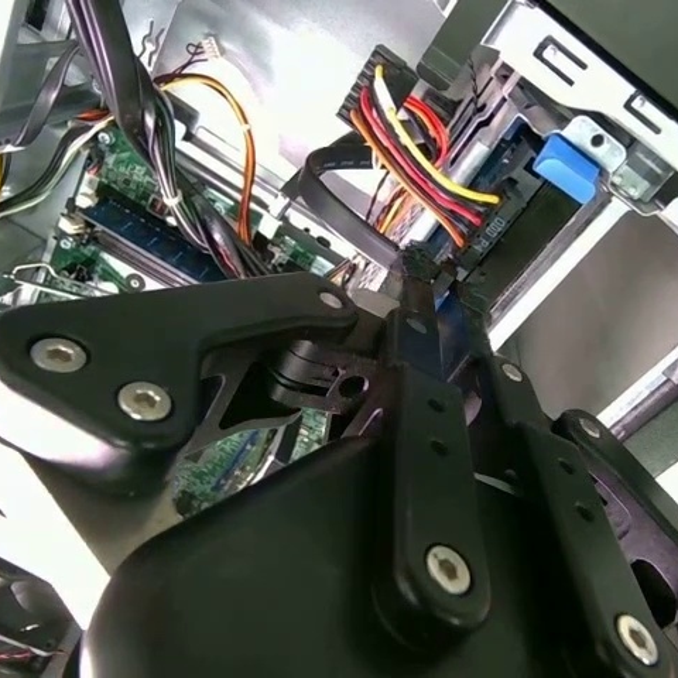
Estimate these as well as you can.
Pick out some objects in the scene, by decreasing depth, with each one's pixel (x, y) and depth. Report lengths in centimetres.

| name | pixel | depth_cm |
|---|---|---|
| green motherboard | [122, 171] | 30.2 |
| black flat cable | [290, 189] | 25.2 |
| black cable bundle | [144, 116] | 21.4 |
| black flat cable | [54, 81] | 20.9 |
| black flat cable | [99, 26] | 16.5 |

